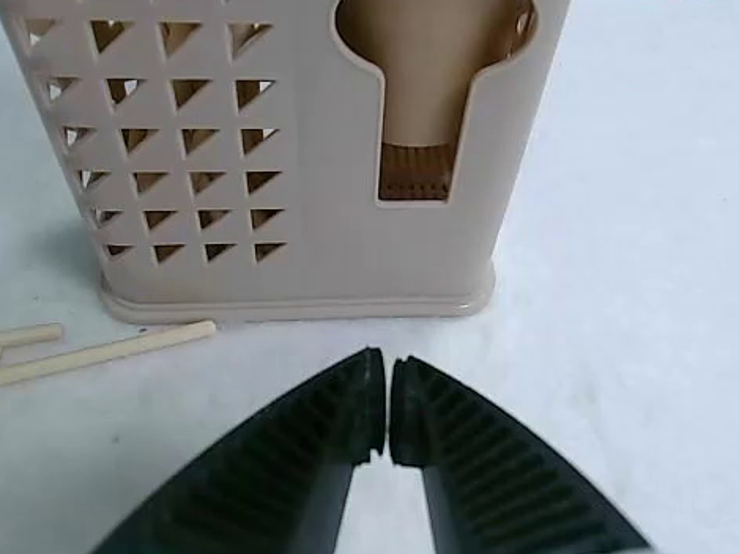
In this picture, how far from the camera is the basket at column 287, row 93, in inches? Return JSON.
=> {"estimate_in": 7.2}
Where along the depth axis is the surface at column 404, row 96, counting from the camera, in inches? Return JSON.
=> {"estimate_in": 7.4}
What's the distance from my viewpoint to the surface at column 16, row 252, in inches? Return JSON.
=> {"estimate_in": 10.6}
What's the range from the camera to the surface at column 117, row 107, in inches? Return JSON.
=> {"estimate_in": 7.4}
